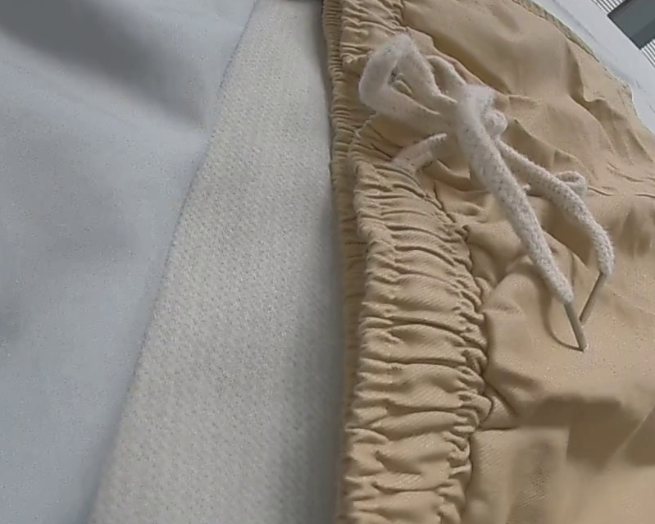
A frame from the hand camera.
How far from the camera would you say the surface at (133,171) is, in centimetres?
Looks like 9.4 cm.
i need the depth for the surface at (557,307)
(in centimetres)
Estimated at 10.9 cm.
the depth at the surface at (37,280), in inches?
The camera is 2.8 in from the surface at (37,280).
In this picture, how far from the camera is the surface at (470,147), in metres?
Roughly 0.106 m from the viewpoint.
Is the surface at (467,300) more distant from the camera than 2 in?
yes
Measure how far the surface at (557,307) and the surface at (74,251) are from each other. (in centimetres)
My estimate is 11.9 cm.
